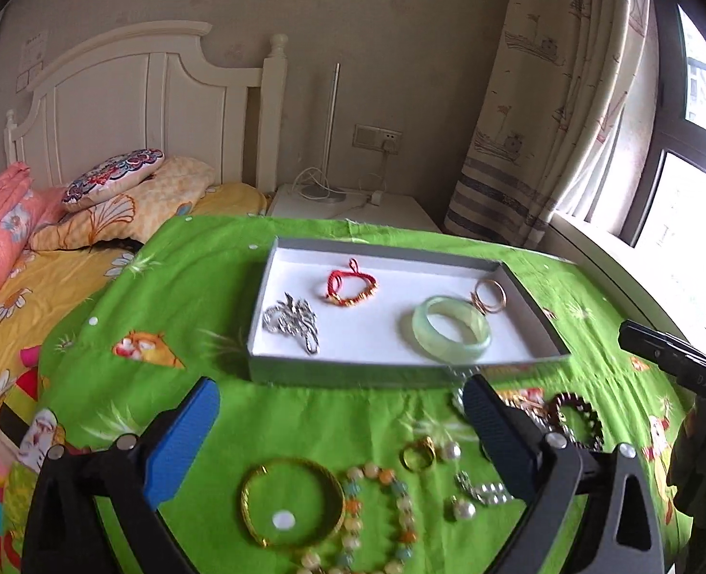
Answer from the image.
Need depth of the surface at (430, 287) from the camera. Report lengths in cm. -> about 33.3 cm
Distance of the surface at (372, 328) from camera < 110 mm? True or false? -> false
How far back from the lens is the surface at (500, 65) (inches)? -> about 25.2 in
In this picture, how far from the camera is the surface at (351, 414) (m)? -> about 0.191 m
